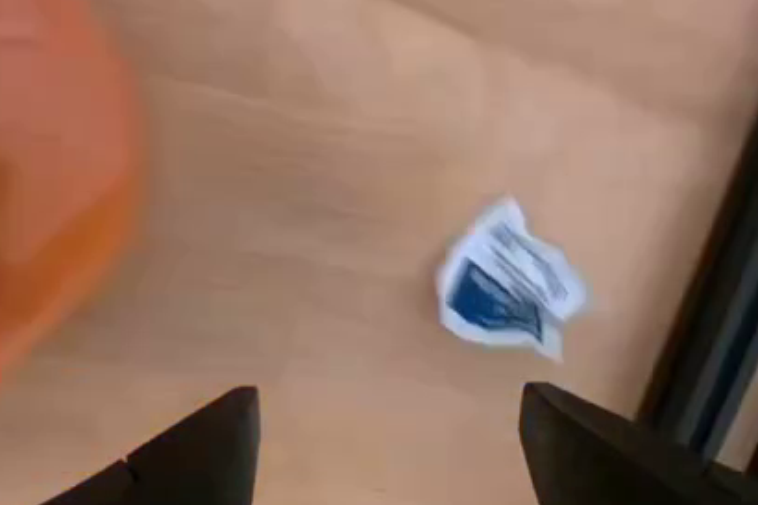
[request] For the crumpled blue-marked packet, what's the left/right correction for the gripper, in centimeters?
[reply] Maybe 5.0 centimeters right.
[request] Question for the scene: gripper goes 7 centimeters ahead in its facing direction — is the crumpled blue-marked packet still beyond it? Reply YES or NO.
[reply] YES
